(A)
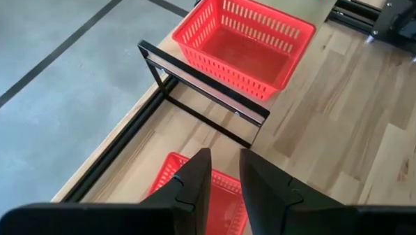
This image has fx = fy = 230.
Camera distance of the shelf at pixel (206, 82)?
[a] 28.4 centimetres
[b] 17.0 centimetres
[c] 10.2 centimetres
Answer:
[a] 28.4 centimetres
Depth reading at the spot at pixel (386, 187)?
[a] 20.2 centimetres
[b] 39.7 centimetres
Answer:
[b] 39.7 centimetres
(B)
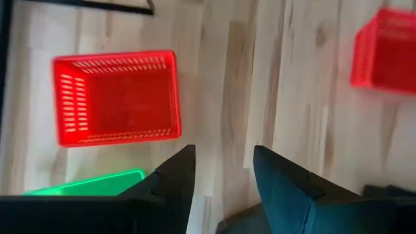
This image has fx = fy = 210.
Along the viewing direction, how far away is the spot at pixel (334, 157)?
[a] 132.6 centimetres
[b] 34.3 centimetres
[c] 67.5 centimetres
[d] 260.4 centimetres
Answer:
[b] 34.3 centimetres
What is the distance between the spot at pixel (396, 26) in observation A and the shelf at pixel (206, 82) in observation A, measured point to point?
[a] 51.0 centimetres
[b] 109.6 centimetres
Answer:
[a] 51.0 centimetres
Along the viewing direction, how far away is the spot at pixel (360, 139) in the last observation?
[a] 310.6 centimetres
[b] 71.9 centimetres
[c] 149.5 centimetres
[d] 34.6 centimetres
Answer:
[d] 34.6 centimetres
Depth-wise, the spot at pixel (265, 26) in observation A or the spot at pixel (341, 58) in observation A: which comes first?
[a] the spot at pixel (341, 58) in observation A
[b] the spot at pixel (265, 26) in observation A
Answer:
[b] the spot at pixel (265, 26) in observation A
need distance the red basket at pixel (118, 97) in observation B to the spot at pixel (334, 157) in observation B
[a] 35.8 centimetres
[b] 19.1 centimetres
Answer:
[a] 35.8 centimetres
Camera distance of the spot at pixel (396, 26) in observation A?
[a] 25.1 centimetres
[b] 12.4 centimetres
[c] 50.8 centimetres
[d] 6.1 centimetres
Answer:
[c] 50.8 centimetres
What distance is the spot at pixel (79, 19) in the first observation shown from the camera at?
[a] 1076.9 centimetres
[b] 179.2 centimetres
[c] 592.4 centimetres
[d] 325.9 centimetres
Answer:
[b] 179.2 centimetres
